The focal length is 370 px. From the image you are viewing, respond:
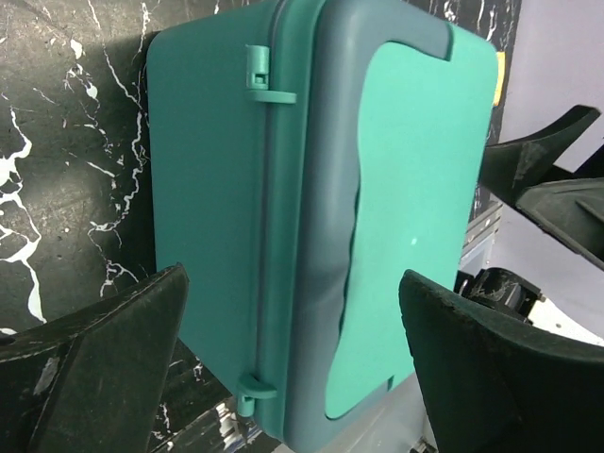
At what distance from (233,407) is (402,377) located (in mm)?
206

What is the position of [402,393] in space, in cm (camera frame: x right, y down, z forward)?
(19.8, 30.3, 67.9)

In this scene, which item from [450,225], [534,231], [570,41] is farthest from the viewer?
[534,231]

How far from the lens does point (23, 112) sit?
0.188m

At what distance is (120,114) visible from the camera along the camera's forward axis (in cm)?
22.0

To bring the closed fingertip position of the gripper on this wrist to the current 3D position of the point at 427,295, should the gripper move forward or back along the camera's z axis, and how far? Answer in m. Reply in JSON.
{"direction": "back", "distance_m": 0.032}

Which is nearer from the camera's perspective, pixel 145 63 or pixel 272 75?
pixel 272 75

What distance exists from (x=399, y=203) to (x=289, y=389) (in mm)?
97

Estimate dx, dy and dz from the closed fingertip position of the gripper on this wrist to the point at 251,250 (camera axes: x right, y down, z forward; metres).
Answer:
(-0.017, -0.010, 0.008)

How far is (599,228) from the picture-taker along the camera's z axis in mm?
233

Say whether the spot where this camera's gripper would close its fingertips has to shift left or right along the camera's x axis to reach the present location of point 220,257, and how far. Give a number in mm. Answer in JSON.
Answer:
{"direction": "left", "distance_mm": 34}

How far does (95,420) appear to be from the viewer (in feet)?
0.274

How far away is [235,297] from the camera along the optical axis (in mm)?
173

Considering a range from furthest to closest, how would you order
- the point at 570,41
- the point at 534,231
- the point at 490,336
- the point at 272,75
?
the point at 534,231
the point at 570,41
the point at 272,75
the point at 490,336

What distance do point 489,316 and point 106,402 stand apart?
0.319 feet

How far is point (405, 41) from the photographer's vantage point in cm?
14.1

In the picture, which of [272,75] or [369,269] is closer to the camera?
[272,75]

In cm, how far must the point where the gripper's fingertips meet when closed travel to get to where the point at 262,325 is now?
2.8

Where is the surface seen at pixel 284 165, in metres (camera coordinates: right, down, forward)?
(-0.004, -0.023, 0.136)

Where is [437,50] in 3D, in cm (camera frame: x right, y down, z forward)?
(6.1, -7.7, 15.8)

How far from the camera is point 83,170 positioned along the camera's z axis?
214mm

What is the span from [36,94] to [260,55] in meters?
0.137

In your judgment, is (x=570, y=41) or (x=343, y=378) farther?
(x=570, y=41)

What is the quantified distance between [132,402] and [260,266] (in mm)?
69

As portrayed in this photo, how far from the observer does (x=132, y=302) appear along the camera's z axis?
103 millimetres

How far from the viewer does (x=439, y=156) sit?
0.184 m

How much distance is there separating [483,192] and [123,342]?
713mm
